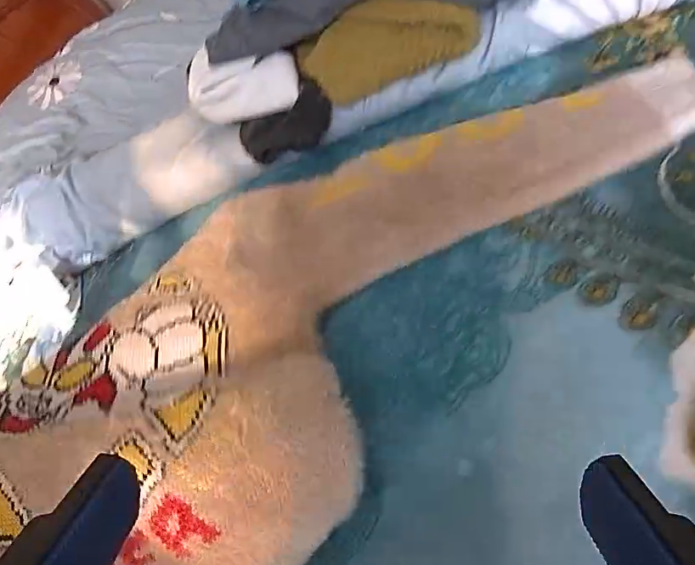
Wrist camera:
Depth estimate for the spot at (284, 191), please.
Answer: 0.453 m
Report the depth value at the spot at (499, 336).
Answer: 0.264 m
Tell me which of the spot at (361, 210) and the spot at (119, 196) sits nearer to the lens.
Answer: the spot at (361, 210)
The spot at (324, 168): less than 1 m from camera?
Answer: yes
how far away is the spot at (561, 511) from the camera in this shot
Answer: 0.188 m
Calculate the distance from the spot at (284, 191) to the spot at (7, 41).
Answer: 1.237 m
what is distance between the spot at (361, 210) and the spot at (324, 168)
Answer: 0.131 m
